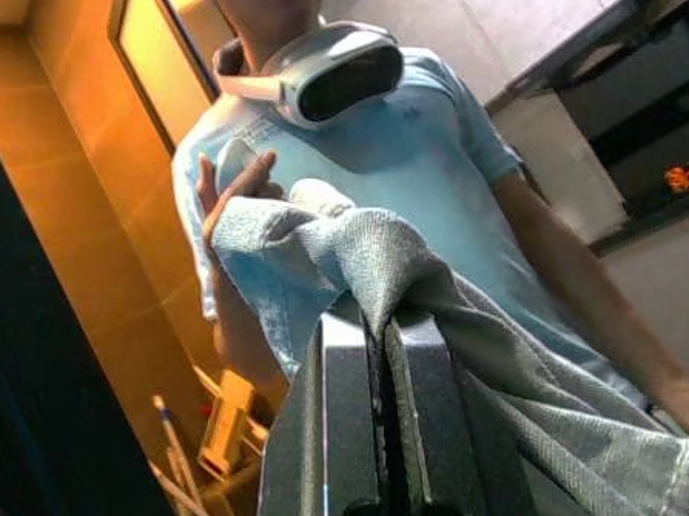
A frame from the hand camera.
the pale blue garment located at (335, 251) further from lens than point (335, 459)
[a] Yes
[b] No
a
